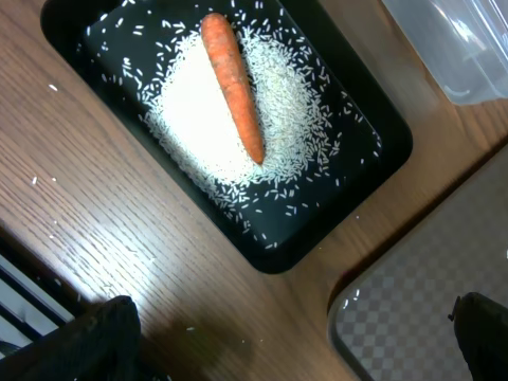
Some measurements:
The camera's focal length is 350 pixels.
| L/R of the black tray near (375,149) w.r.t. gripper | Right. |
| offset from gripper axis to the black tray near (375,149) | Right: 8.1 cm / down: 4.2 cm. |
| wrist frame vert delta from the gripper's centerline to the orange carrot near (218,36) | Up: 6.3 cm. |
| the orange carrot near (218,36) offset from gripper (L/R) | Left: 6.2 cm. |
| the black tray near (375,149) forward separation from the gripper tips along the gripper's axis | 25.8 cm. |
